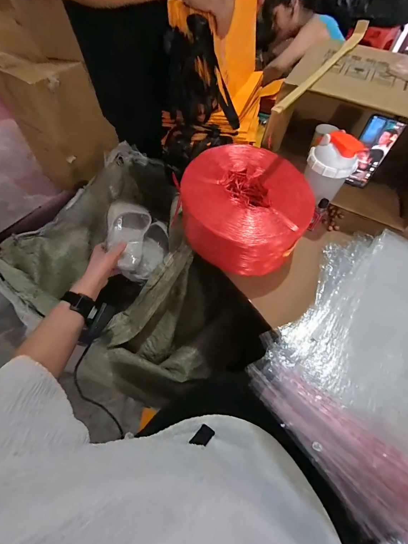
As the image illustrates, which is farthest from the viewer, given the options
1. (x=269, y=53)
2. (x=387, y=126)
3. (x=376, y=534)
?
(x=269, y=53)

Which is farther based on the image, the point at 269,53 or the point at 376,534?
the point at 269,53

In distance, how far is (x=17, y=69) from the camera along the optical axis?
1089 millimetres

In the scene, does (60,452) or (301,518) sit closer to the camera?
(60,452)

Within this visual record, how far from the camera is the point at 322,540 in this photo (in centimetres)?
41.6

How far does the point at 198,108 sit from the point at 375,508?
849 mm

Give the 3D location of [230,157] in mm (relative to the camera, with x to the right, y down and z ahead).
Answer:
(60, -264, 569)

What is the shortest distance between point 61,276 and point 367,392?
740 mm

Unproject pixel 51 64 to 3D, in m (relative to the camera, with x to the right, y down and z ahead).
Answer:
(-0.701, -0.952, 1.082)

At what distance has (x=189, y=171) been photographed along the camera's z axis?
1.779 feet

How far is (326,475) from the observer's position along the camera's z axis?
0.440 m

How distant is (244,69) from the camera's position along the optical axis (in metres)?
0.719

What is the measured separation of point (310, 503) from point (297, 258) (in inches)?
17.33

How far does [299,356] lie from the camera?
46.6 cm

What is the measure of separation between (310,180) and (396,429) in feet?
1.619

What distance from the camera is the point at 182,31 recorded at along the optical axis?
529mm

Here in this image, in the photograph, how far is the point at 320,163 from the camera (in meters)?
0.525

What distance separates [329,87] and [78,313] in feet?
2.228

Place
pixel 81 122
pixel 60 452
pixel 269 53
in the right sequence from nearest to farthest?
pixel 60 452, pixel 81 122, pixel 269 53

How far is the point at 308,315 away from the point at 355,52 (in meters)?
0.624

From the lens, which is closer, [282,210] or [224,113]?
[282,210]

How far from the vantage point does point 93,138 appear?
140.4 centimetres

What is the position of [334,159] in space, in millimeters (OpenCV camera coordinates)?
(275, -239, 534)
